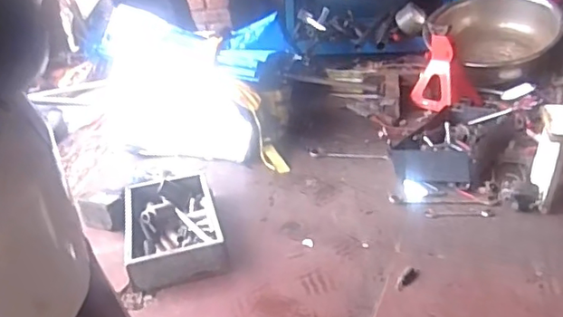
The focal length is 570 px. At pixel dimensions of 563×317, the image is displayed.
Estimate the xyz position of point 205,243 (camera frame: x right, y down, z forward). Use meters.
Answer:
(-0.157, 0.176, 1.188)

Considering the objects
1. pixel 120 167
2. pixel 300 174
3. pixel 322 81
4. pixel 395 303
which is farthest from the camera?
pixel 322 81

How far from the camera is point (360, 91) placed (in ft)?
6.573

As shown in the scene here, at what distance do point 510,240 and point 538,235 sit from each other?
0.194ft

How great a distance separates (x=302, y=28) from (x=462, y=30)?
62.2 cm

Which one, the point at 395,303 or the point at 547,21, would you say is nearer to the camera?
the point at 395,303

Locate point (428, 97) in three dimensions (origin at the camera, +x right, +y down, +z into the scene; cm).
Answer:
(46.3, -19.2, 180.4)

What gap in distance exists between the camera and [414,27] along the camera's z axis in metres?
2.211

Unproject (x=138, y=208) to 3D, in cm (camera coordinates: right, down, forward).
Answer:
(-33.8, 11.8, 134.8)

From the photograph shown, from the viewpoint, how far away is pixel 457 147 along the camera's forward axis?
55.47 inches

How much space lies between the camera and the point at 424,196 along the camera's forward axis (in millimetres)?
1360

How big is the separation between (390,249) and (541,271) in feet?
0.940

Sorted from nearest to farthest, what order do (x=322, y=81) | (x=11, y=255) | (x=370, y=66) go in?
(x=11, y=255)
(x=322, y=81)
(x=370, y=66)

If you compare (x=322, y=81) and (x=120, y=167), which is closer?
(x=120, y=167)

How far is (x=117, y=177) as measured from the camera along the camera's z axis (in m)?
1.621

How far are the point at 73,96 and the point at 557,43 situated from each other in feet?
6.957

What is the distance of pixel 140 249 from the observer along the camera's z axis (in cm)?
121.7

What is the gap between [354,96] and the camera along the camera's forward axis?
6.546 ft

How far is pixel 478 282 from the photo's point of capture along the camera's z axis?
3.523ft

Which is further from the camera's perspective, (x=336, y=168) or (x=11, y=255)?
(x=336, y=168)

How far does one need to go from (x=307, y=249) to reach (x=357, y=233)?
11.8cm

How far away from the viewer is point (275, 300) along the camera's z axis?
1.096 m

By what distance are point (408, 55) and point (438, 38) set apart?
0.499 metres
